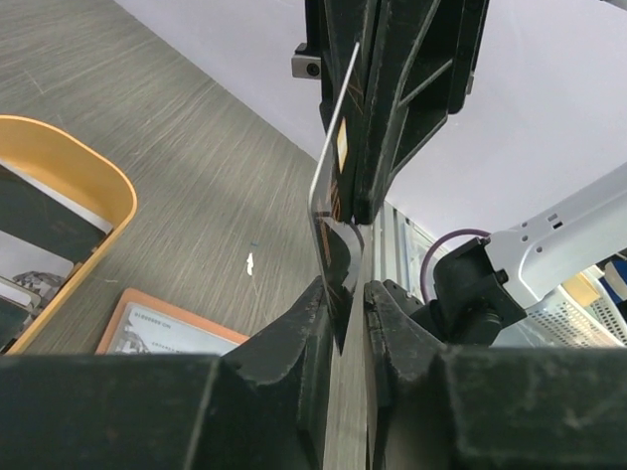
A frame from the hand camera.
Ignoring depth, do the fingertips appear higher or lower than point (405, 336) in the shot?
higher
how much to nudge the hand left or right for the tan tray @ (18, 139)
left 8.7 inches
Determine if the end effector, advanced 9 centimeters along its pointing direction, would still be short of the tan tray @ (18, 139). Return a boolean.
true
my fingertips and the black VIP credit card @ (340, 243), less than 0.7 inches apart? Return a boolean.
false
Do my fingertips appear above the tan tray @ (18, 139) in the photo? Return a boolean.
false
